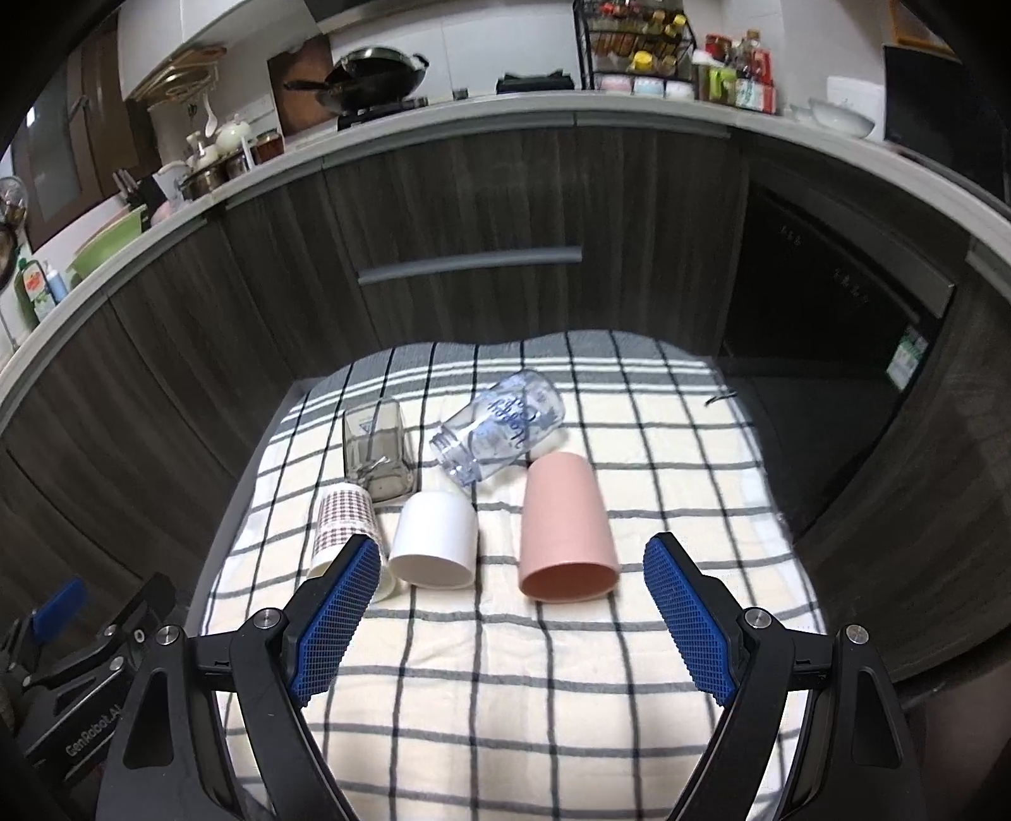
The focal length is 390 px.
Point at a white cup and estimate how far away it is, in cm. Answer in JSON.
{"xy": [436, 537], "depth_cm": 27.3}
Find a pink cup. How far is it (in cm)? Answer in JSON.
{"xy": [565, 527], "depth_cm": 26.2}
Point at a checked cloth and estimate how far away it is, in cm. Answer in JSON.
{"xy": [505, 695], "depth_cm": 24.2}
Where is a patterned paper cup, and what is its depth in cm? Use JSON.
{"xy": [344, 520], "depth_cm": 29.2}
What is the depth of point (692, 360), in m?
0.466
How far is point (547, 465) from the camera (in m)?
0.311
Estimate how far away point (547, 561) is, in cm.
24.3
